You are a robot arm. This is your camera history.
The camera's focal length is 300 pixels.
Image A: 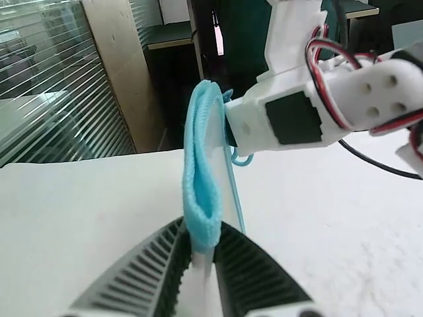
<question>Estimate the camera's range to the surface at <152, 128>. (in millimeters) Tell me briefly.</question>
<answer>Roughly 1645 millimeters from the viewpoint.</answer>
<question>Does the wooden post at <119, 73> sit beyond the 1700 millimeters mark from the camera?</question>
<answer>no</answer>
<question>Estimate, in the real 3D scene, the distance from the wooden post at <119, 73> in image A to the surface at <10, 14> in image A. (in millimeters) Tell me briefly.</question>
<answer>Straight line: 527 millimeters.</answer>
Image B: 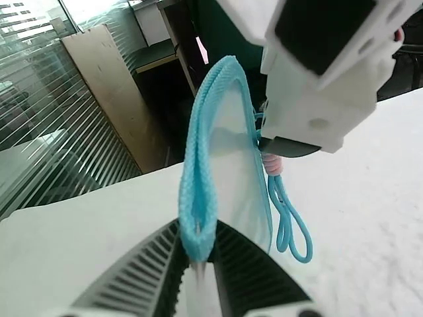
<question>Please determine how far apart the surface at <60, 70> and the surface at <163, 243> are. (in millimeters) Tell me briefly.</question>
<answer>About 1217 millimeters.</answer>
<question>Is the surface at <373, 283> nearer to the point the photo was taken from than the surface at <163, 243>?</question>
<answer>no</answer>
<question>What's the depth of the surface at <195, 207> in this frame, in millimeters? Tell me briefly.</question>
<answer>Somewhere near 118 millimeters.</answer>
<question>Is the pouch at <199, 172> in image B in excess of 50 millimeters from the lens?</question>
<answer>yes</answer>
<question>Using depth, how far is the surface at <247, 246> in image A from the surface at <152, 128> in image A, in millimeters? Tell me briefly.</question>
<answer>Looks like 1580 millimeters.</answer>
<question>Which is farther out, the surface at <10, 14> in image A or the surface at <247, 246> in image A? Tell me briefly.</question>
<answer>The surface at <10, 14> in image A is the more distant one.</answer>
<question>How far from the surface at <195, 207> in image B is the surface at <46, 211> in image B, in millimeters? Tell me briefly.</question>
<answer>Roughly 553 millimeters.</answer>
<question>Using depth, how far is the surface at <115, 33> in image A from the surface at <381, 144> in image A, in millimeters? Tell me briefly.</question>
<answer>Approximately 1170 millimeters.</answer>
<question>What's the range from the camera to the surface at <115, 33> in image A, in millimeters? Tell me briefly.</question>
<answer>Depth: 1275 millimeters.</answer>
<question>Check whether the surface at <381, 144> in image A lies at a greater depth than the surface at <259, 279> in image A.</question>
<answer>yes</answer>
